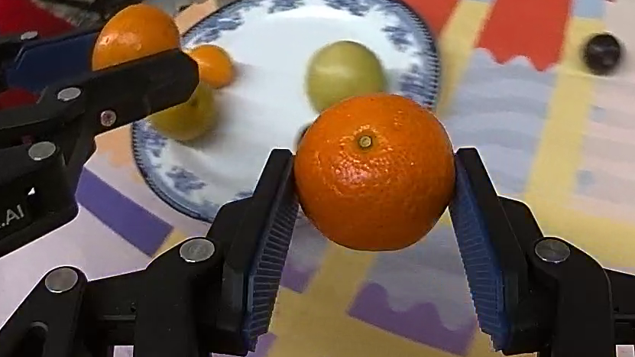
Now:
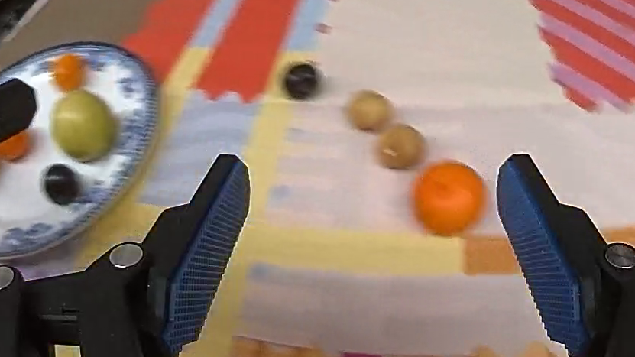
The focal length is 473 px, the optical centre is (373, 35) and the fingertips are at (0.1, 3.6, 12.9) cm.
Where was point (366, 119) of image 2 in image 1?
out of view
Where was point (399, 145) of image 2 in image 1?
out of view
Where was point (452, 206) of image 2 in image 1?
out of view
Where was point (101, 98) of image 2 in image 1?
[367, 48]
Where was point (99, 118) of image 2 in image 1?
[372, 69]
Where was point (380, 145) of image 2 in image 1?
out of view
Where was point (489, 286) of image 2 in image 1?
out of view
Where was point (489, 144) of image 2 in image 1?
out of view
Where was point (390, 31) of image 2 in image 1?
out of view
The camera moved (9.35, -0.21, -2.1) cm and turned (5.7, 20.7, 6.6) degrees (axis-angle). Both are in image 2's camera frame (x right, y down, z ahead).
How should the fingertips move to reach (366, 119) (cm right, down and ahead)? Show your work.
In image 1: out of view, so can't triangulate
Depth by eye ~ 29.5 cm
Right of the camera = (x - centre x) * depth / focal length = (366 - 373) * 29.5 / 473 = -0.4 cm
Down from the camera = (y - centre y) * depth / focal length = (119 - 35) * 29.5 / 473 = 5.2 cm
Offset = (right, down, depth) - fingertips = (-0.4, 5.2, 29.5) - (0.1, 3.6, 12.9) = (-0.5, 1.6, 16.6) cm
Is that point where the fingertips would close? no
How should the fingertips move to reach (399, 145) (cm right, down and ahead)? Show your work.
In image 1: out of view, so can't triangulate
Depth by eye ~ 26.9 cm
Right of the camera = (x - centre x) * depth / focal length = (399 - 373) * 26.9 / 473 = 1.5 cm
Down from the camera = (y - centre y) * depth / focal length = (145 - 35) * 26.9 / 473 = 6.3 cm
Offset = (right, down, depth) - fingertips = (1.5, 6.3, 26.9) - (0.1, 3.6, 12.9) = (1.4, 2.7, 14.0) cm
Is that point where the fingertips would close? no
